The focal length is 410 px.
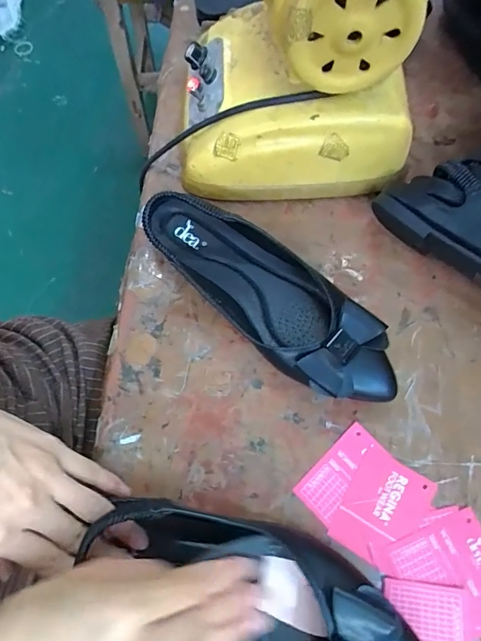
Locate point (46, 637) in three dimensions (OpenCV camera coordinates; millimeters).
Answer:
(-94, 154, 202)

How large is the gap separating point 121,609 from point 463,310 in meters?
0.335

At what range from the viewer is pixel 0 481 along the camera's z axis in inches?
9.70

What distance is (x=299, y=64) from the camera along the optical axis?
30.7cm

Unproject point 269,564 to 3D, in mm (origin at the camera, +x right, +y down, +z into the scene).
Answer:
(21, 172, 292)

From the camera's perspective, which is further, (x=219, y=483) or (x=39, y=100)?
(x=39, y=100)

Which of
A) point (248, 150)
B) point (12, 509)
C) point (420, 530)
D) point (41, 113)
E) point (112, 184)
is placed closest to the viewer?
point (12, 509)

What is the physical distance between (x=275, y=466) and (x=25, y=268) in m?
1.091

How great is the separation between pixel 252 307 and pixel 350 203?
0.489 feet

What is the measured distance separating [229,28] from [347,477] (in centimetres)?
42.0

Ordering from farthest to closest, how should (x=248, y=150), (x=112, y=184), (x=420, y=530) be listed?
(x=112, y=184)
(x=248, y=150)
(x=420, y=530)

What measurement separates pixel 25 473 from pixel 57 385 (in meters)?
0.157

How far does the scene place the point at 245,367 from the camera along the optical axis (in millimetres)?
351

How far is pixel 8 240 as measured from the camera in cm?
119.1

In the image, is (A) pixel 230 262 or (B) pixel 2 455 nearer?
(B) pixel 2 455

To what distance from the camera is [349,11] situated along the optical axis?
0.267 metres

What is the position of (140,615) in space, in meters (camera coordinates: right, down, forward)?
(-0.050, 0.146, 0.205)

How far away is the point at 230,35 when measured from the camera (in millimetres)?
395

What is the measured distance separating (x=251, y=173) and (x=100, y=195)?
102.3cm

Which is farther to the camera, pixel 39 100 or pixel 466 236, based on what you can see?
pixel 39 100

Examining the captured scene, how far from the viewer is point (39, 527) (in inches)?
10.19

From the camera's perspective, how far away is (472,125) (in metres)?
0.434

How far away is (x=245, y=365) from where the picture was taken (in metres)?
0.352
